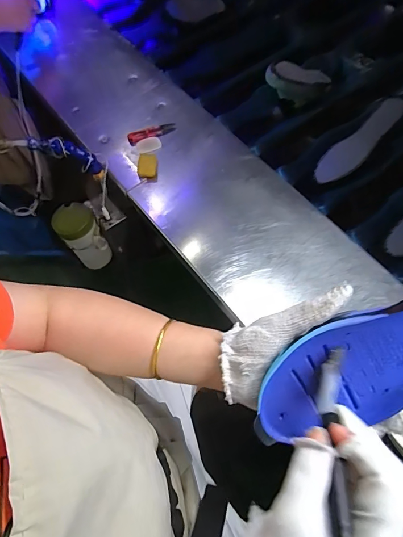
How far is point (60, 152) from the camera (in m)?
0.619
